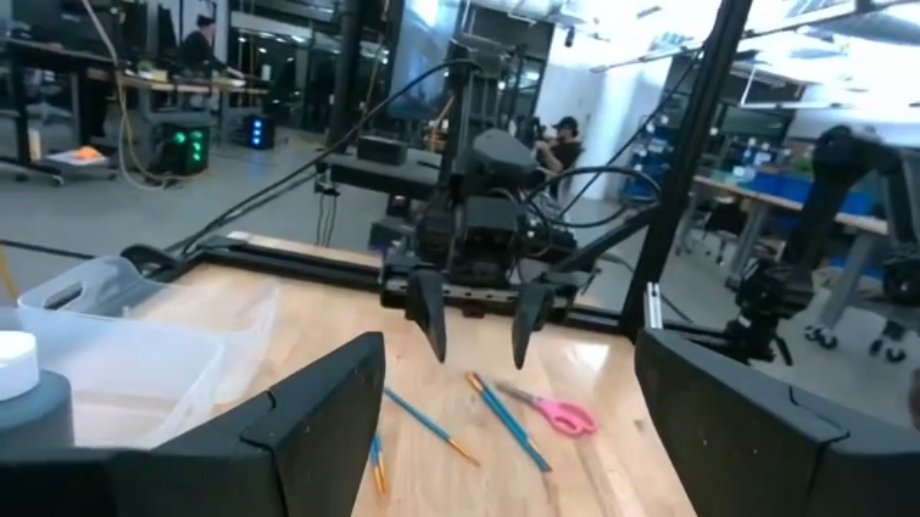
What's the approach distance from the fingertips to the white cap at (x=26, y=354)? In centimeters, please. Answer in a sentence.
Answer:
The approach-axis offset between the TCP and the white cap at (x=26, y=354) is 9.0 centimeters.
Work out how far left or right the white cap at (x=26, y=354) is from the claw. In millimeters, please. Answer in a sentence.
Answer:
The lateral move that lines the hand up with the white cap at (x=26, y=354) is 214 millimeters left.
